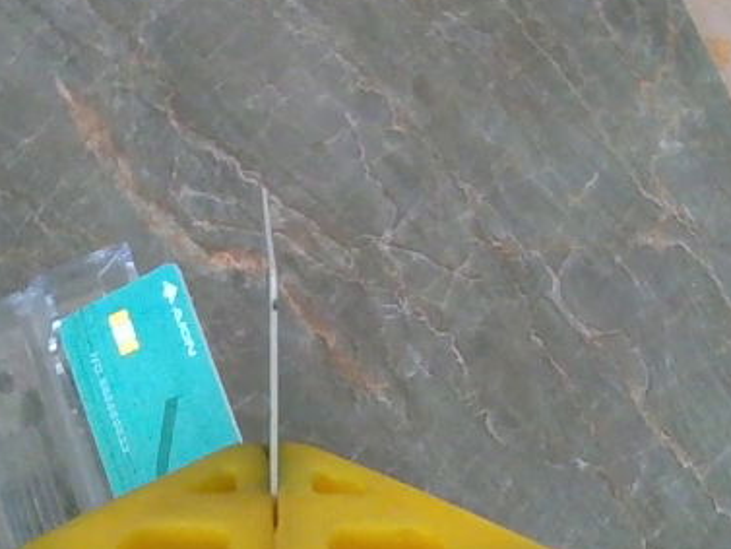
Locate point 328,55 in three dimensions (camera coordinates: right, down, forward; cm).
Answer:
(-1.6, -9.6, 32.5)

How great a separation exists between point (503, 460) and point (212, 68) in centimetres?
20.0

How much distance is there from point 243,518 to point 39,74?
0.26 meters

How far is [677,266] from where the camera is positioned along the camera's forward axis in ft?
1.22

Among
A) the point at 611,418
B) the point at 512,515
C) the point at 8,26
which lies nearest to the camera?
the point at 8,26

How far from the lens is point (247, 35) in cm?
31.3

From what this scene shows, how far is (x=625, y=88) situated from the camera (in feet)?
1.25

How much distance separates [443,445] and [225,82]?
0.563ft

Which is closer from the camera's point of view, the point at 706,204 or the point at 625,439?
the point at 625,439

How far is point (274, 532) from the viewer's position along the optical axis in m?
0.07

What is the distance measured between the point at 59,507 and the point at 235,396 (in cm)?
7.2

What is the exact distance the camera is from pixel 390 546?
0.08 meters

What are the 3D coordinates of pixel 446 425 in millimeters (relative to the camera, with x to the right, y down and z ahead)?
(32, 60, 317)

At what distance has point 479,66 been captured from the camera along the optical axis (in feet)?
1.15

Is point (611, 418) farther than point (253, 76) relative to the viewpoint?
Yes

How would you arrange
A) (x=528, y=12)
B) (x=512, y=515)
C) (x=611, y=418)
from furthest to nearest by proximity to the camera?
1. (x=528, y=12)
2. (x=611, y=418)
3. (x=512, y=515)

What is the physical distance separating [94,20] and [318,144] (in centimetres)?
10.6

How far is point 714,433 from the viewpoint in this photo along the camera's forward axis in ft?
1.19

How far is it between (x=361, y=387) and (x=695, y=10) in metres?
0.27

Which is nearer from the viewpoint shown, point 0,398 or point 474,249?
point 0,398

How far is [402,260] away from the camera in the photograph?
0.32 meters

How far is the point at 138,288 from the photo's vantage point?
0.18m

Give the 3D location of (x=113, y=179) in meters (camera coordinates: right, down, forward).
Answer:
(-0.098, -0.037, 0.283)
